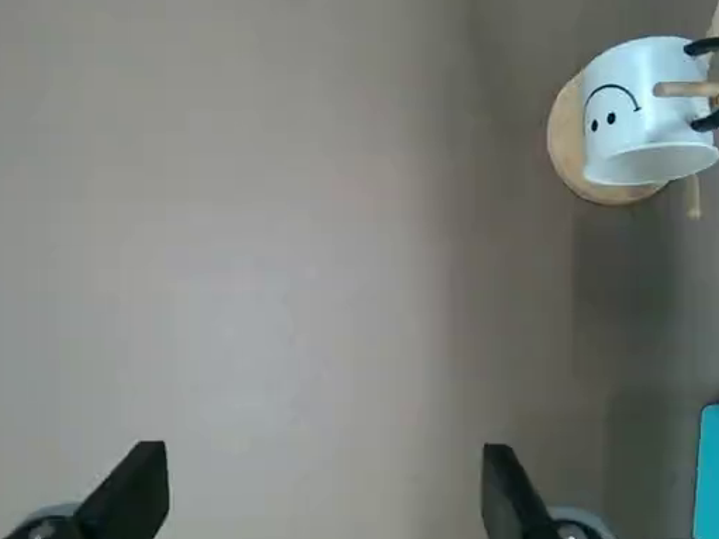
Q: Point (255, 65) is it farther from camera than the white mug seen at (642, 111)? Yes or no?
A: Yes
